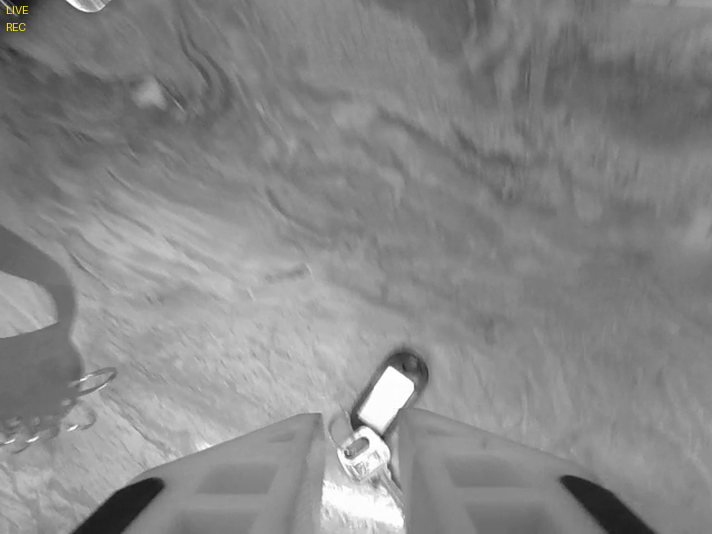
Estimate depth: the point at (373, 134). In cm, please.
22.7 centimetres.

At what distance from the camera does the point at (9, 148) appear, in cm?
28.8 centimetres.

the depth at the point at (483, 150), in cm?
21.2 centimetres.

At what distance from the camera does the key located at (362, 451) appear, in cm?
20.6 centimetres.

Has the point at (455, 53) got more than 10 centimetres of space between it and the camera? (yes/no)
Yes.

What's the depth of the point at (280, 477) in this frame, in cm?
6.5 centimetres.

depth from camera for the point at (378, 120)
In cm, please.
22.7 centimetres.

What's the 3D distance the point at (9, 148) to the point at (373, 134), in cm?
24.9 centimetres.

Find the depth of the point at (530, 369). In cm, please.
19.4 centimetres.

